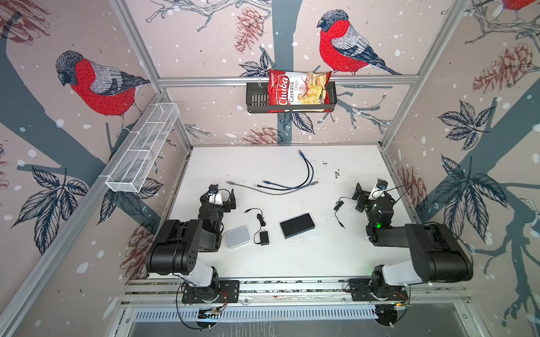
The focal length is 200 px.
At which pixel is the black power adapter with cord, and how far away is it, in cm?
(263, 234), 86.6 cm
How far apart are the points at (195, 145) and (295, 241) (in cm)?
84.3
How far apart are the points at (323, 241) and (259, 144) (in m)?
0.69
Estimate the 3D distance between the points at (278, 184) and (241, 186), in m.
0.19
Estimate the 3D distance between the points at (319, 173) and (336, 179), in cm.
9.6
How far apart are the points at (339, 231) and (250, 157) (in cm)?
61.8
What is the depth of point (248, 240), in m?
0.85
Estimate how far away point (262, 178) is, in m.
1.08
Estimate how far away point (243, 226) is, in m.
0.89
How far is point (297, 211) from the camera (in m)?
0.96
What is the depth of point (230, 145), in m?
1.29
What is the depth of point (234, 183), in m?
1.07
